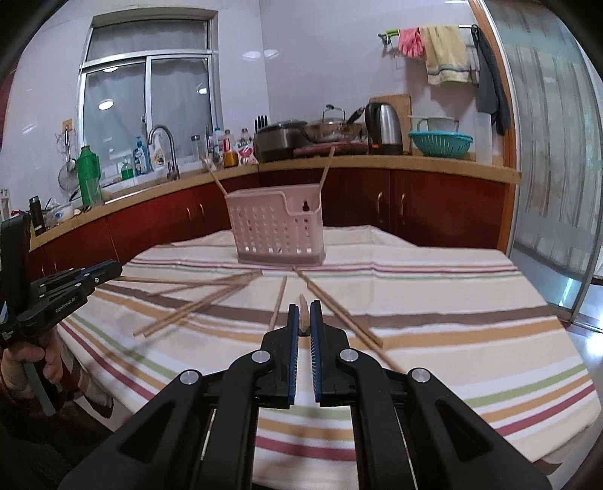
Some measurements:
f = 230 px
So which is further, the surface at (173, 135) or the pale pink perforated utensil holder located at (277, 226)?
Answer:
The surface at (173, 135)
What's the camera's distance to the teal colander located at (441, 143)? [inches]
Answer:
28 in
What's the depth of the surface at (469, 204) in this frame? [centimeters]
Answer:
52 cm
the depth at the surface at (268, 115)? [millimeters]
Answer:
1683 mm
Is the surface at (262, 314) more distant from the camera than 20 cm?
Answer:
Yes
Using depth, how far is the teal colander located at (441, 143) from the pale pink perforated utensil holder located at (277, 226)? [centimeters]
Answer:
77 cm
